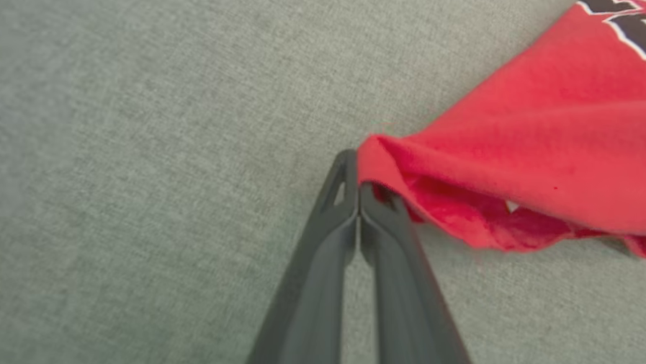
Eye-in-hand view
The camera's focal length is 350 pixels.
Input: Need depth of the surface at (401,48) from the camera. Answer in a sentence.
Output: The surface at (401,48) is at a depth of 0.157 m.
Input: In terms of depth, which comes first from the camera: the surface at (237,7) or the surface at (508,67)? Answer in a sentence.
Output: Checking the surface at (237,7) against the surface at (508,67), the one with less depth is the surface at (237,7).
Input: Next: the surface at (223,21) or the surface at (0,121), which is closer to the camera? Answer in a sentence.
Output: Comparing the surface at (223,21) and the surface at (0,121), the smaller distance from the camera belongs to the surface at (0,121).
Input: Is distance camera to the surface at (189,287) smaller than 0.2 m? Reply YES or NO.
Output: YES
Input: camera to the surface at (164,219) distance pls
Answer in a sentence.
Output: In camera coordinates, the surface at (164,219) has a depth of 0.115 m.
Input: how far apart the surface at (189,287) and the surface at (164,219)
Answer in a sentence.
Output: As the crow flies, the surface at (189,287) to the surface at (164,219) is 0.022 m.
